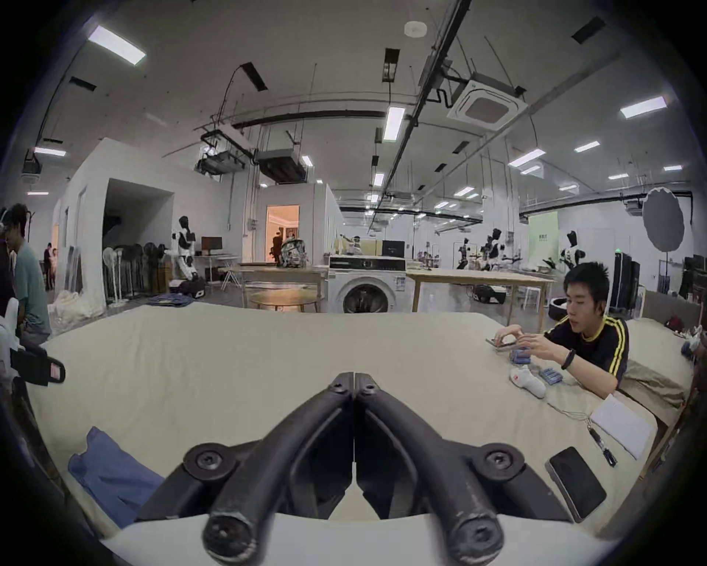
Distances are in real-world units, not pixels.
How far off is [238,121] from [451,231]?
7336mm

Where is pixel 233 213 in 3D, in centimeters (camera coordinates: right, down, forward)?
(-362.8, -209.7, 544.8)

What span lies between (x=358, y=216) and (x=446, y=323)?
265.43 inches

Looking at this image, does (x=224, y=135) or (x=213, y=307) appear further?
(x=224, y=135)

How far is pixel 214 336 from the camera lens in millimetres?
660

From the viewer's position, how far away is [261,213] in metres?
6.17

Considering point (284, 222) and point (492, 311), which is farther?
point (284, 222)

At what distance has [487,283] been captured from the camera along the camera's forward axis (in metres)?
1.57

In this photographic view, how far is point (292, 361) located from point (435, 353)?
45.8 cm

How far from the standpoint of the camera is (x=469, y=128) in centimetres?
433.3

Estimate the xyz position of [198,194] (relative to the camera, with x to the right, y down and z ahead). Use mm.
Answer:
(-4180, -2387, 4308)

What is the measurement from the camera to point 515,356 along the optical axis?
20.62 inches

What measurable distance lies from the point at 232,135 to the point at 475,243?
742.5 cm

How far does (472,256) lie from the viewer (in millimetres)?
5750

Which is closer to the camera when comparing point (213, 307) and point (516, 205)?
point (213, 307)

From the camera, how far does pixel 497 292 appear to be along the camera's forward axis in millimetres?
3604

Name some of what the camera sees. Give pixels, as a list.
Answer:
- shirt (111, 475)
- dark phone (576, 482)

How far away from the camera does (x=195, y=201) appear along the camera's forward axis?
13.885 ft
